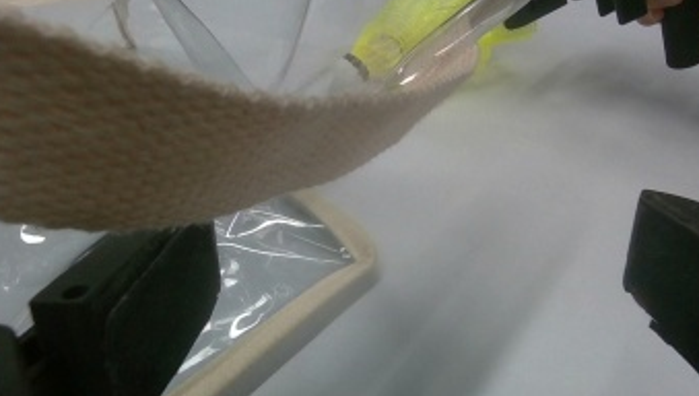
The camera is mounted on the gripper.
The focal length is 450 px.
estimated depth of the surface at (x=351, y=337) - 17.0 cm
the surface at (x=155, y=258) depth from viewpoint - 7.0 cm
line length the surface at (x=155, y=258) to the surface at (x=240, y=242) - 12.4 cm
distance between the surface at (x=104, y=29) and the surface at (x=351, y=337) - 29.4 cm
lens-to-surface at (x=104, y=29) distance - 32.8 cm
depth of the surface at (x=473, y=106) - 29.0 cm
